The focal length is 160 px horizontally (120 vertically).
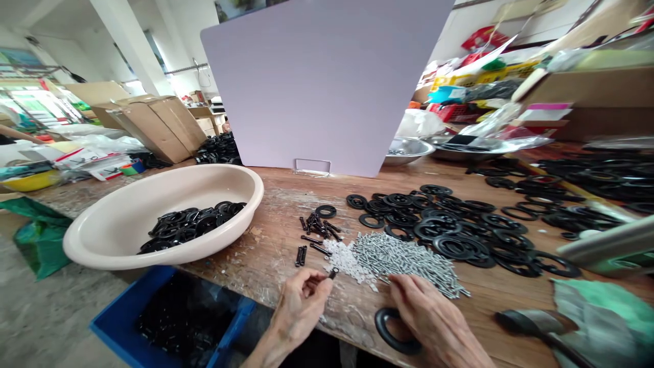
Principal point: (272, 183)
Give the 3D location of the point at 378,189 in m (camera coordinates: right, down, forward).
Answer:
(0.368, 0.027, 0.554)

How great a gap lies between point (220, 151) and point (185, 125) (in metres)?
0.25

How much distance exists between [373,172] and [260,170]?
0.47 metres

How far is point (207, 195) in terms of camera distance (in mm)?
581

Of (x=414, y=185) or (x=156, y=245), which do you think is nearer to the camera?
(x=156, y=245)

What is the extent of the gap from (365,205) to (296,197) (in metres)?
0.21

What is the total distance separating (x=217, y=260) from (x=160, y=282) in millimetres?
872

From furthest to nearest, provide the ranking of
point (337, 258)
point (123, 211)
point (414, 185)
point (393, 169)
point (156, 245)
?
point (393, 169), point (414, 185), point (123, 211), point (156, 245), point (337, 258)

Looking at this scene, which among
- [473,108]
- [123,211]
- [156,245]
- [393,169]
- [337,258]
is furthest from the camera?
[473,108]

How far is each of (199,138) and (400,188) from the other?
104.9 centimetres

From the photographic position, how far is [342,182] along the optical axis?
2.023 feet

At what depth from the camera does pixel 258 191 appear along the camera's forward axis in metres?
0.37

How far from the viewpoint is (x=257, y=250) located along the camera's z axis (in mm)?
381

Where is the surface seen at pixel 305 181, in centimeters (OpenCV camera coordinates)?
(13.1, -1.5, 63.8)

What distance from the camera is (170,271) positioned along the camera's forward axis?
89.7cm

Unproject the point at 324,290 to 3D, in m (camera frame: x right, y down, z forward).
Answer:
(0.076, 0.207, 0.233)

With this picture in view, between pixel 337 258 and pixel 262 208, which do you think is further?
pixel 262 208

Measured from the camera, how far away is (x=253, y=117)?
57.4 centimetres

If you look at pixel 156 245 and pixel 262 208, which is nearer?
pixel 156 245

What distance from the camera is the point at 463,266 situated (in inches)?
12.41

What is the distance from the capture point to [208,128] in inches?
67.36

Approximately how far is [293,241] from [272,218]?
10.9 cm

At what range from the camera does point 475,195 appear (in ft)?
1.63
